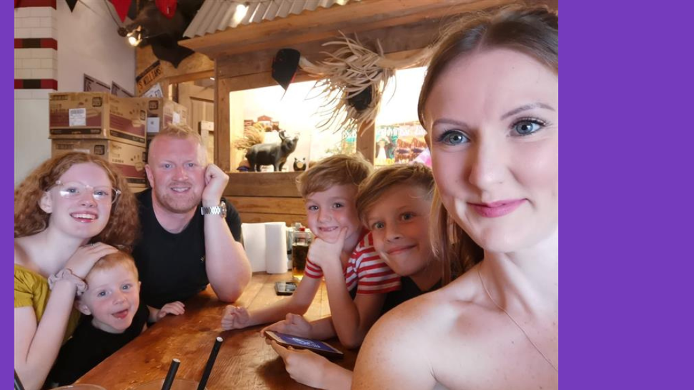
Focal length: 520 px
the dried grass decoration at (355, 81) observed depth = 211.8cm
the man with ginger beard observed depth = 147.6cm
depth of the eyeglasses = 103.3cm
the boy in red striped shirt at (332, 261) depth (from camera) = 106.9cm
